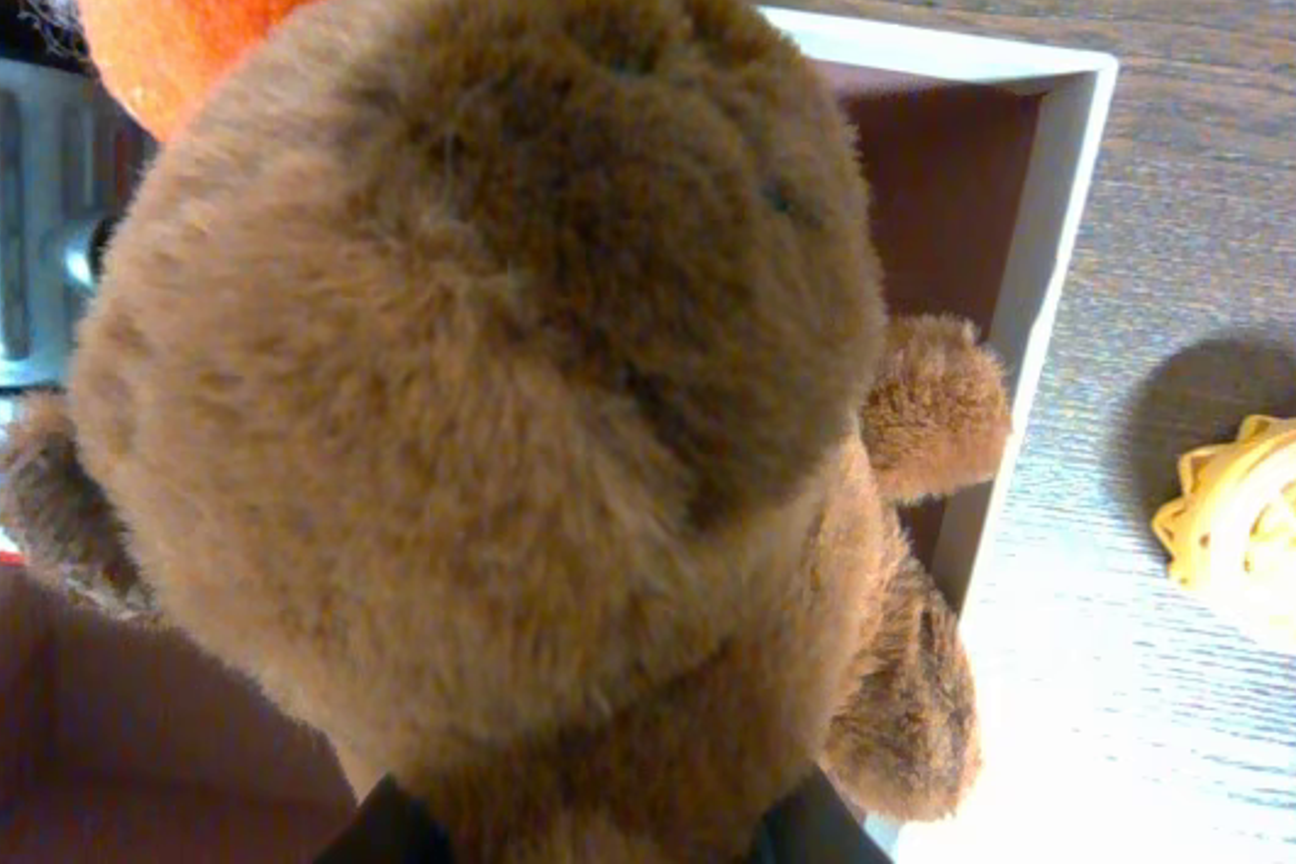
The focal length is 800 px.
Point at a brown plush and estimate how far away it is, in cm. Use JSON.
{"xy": [452, 433], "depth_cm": 6.2}
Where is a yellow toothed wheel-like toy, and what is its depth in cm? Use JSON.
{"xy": [1260, 530], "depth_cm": 16.5}
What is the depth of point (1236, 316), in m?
0.178
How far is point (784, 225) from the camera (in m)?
0.066
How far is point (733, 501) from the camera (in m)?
0.064
